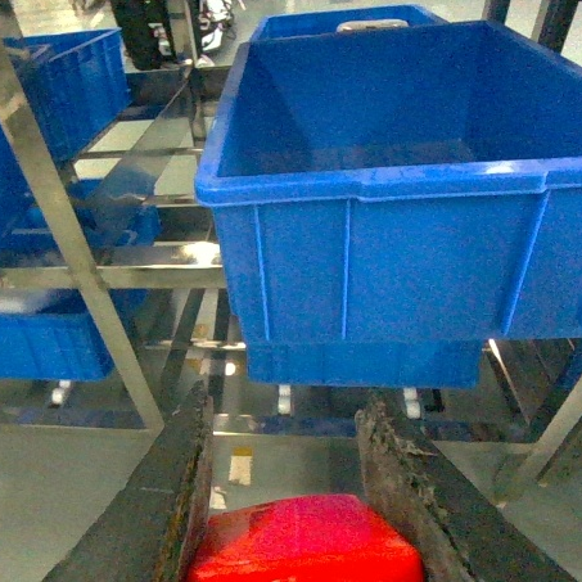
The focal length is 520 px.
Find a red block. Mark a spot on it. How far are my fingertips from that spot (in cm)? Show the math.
Where the fingertips would meet: at (282, 401), depth: about 10.1 cm
Red block: at (326, 537), depth: about 7.6 cm
Forward = object depth - fingertip depth = 7.6 - 10.1 = -2.5 cm
Right of the fingertips: about 0.4 cm
Down from the fingertips: about 1.4 cm
Distance = sqrt(forward^2 + right^2 + down^2) = sqrt((-2.5)^2 + 0.4^2 + 1.4^2) = 2.9 cm
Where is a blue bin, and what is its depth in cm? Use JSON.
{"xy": [441, 189], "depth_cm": 35.1}
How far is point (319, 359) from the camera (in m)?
0.93
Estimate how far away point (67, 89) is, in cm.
90.8
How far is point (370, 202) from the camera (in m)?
0.37
